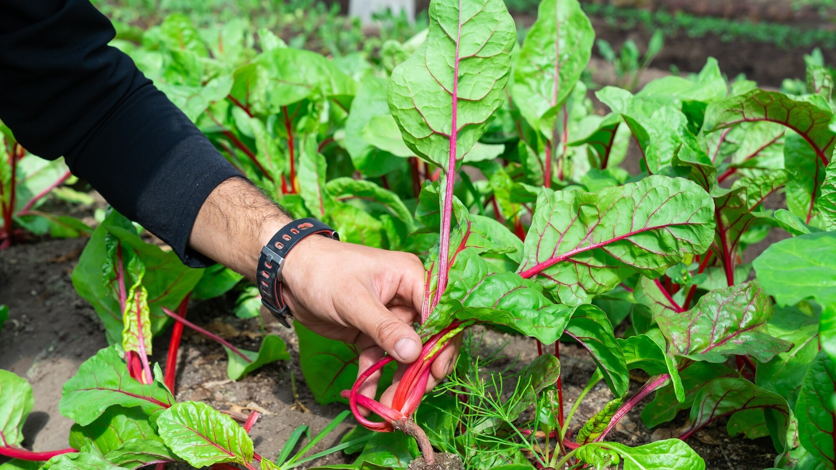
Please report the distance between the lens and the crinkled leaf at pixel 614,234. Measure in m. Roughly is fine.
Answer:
0.56 metres
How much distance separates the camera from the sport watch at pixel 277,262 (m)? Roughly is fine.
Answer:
0.60 metres
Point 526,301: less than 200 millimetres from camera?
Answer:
No
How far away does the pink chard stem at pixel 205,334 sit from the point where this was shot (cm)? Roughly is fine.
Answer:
76 centimetres
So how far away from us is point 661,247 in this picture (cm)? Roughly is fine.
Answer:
55 centimetres
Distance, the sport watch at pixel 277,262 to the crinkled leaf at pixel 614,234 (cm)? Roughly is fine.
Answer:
24 centimetres
